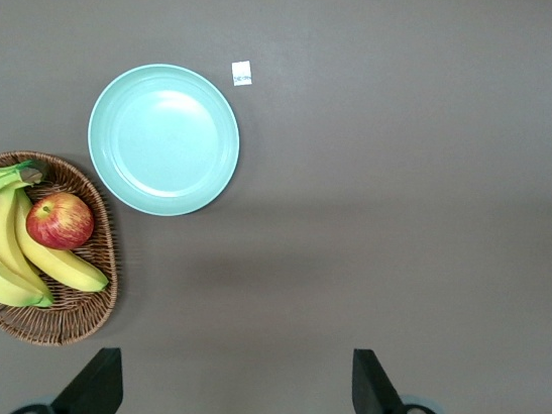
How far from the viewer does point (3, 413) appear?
1.989ft

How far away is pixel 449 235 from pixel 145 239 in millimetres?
443

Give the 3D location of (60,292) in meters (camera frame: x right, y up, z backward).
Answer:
(-0.316, -0.125, -0.558)

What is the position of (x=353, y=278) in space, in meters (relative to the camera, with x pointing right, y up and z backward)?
(0.115, -0.106, -0.586)

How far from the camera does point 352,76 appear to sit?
1.732ft

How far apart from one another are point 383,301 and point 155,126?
0.42 m

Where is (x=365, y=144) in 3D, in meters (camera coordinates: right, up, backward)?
(0.124, 0.086, -0.548)

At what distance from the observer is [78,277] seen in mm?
513

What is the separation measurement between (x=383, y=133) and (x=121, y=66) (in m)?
0.37

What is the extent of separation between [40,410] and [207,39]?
49.1 cm

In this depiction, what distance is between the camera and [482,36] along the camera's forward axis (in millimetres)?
526

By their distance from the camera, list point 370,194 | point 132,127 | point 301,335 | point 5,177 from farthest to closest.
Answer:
point 301,335 → point 370,194 → point 132,127 → point 5,177

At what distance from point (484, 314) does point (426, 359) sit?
0.11 m

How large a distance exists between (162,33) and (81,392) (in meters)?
0.49

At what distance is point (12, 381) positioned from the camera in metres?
0.59

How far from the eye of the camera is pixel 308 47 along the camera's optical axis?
51.8 cm

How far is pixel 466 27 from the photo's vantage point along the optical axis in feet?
1.71

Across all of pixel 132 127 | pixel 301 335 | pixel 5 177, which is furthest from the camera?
pixel 301 335

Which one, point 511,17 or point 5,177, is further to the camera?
point 511,17

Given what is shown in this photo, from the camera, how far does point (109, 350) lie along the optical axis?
142 mm

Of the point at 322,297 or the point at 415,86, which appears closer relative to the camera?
the point at 415,86

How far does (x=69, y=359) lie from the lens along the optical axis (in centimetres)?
59.2

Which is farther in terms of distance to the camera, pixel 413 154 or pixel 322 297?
pixel 322 297
